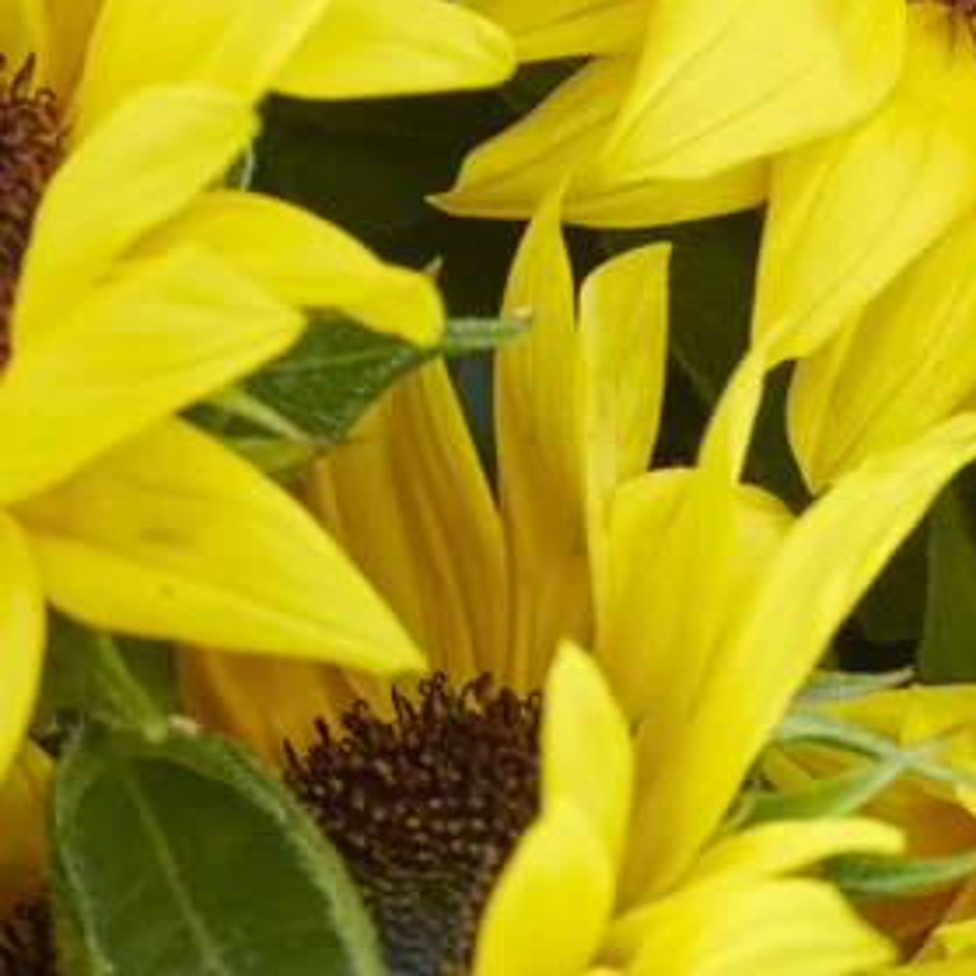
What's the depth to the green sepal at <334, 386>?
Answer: Roughly 17.5 inches from the viewpoint.
